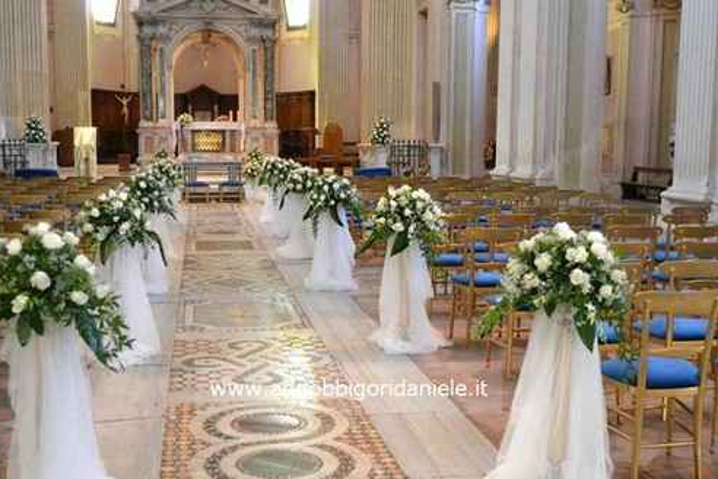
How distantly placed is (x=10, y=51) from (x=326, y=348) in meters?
21.6

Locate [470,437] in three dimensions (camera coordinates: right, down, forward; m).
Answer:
(0.71, 1.26, 6.12)

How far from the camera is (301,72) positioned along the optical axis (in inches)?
1594

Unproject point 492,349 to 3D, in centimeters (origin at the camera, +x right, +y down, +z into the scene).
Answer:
(119, 99, 863)

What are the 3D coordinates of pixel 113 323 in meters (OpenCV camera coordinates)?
(-1.22, 0.42, 4.77)

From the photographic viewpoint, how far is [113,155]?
126 feet

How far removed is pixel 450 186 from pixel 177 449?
11119 millimetres

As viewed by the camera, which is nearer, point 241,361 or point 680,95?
point 241,361

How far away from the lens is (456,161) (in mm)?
24866

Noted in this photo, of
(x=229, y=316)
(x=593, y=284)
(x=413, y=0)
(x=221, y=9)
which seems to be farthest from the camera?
(x=221, y=9)

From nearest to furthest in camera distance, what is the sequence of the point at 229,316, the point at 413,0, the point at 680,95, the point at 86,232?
1. the point at 86,232
2. the point at 229,316
3. the point at 680,95
4. the point at 413,0

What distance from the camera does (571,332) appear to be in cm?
497

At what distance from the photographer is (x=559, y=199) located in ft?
47.3

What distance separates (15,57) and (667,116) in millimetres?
17778

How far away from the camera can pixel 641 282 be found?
774 cm

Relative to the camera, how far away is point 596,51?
57.4 feet

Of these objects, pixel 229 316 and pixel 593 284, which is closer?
pixel 593 284

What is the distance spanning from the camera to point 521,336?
904cm

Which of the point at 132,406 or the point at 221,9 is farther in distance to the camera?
the point at 221,9

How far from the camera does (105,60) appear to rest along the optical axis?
38.9 metres

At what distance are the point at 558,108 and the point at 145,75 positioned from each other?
21821mm

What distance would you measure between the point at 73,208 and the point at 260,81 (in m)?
23.2

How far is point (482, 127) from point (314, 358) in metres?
17.6
